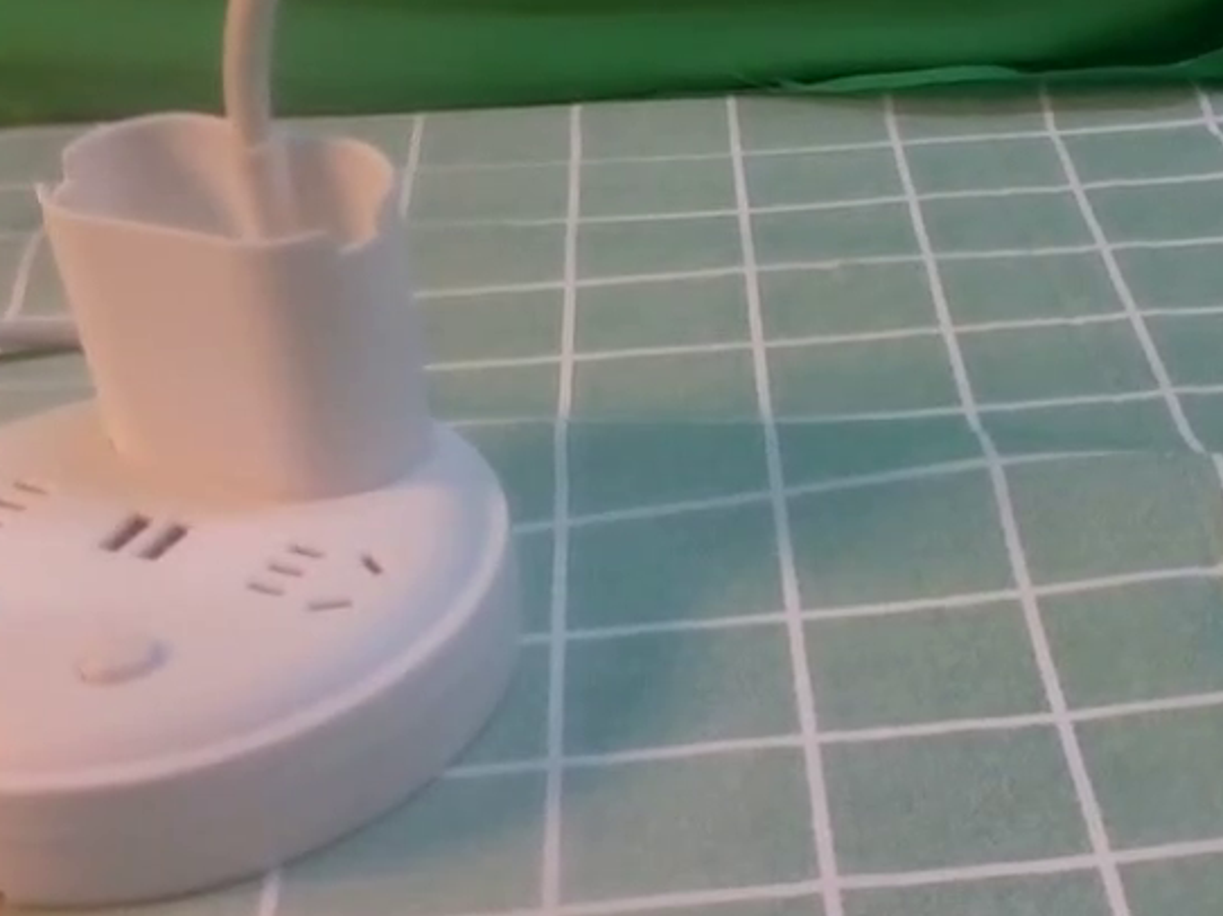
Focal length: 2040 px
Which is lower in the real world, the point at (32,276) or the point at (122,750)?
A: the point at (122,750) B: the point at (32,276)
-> B
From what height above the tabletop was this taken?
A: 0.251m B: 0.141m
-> A
